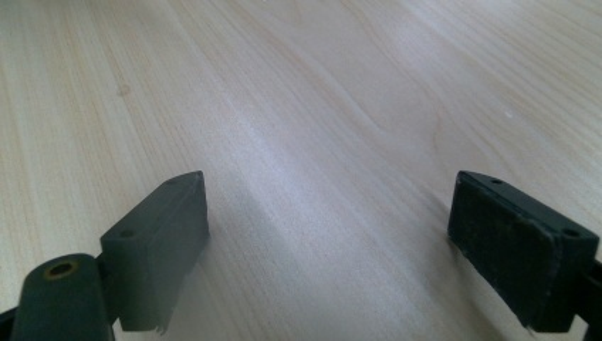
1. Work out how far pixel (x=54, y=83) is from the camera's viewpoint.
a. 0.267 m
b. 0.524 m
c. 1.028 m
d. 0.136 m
d. 0.136 m
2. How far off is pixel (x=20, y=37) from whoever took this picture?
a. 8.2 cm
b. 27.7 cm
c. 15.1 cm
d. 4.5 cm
c. 15.1 cm
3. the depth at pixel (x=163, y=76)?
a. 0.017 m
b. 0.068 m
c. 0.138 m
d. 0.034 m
c. 0.138 m
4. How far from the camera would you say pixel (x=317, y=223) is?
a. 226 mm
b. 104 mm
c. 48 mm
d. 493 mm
b. 104 mm
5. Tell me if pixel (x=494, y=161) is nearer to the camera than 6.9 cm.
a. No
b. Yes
a. No
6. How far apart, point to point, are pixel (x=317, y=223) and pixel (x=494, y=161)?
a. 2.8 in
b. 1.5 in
a. 2.8 in
